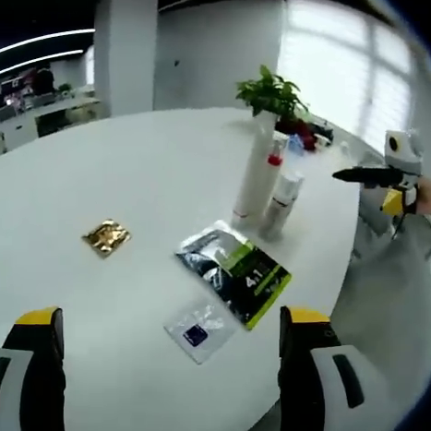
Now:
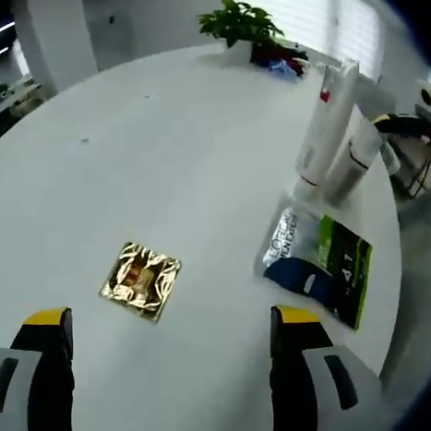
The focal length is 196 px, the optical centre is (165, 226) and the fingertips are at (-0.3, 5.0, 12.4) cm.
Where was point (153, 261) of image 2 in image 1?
[117, 230]
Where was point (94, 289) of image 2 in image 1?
[78, 234]
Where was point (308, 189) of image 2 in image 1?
[237, 219]
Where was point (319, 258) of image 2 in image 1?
[225, 262]
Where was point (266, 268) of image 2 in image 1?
[180, 253]
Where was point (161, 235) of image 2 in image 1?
[132, 219]
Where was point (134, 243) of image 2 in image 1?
[112, 219]
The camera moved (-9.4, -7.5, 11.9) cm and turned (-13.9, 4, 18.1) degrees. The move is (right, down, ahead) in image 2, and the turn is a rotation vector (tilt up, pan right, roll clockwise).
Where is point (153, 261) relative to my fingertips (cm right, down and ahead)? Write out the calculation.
Match in image 1: (117, 230)
Lens distortion: small
Without the rotation = (117, 230) rotated by (13.9, -4, -18.1) degrees = (98, 200)
Shift in y = 200 - 261 = -61 px
Pixels from centre = 200 - 226 = -26 px
Depth = (focal length * move down - pixels from centre * move ahead) / shift = (196 * (-7.5) - (-26) * 11.9) / (-61) = (-1470 - (-309.4)) / (-61) = -1160.6 / (-61) = 19.0 cm
Right of the camera = (x - centre x) * depth / focal length = (153 - 165) * 19.0 / 196 = -1.2 cm
Down from the camera = (y - centre y) * depth / focal length = (261 - 226) * 19.0 / 196 = 3.4 cm
From the fingertips = (right, down, depth) - fingertips = (-1.2, 3.4, 19.0) - (-0.3, 5.0, 12.4) = (-0.9, -1.6, 6.6) cm
Between the fingers? no
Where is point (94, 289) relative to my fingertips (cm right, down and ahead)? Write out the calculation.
Match in image 1: (78, 234)
Lens distortion: small
Without the rotation = (78, 234) rotated by (13.9, -4, -18.1) degrees = (61, 216)
Shift in y = 216 - 289 = -73 px
Pixels from centre = 216 - 226 = -10 px
Depth = (focal length * move down - pixels from centre * move ahead) / shift = (196 * (-7.5) - (-10) * 11.9) / (-73) = (-1470 - (-119)) / (-73) = -1351 / (-73) = 18.5 cm
Right of the camera ~ -7.3 cm
Down from the camera ~ 6.5 cm
From the fingertips = (right, down, depth) - fingertips = (-7.3, 6.5, 18.5) - (-0.3, 5.0, 12.4) = (-7.0, 1.5, 6.1) cm
Between the fingers? no
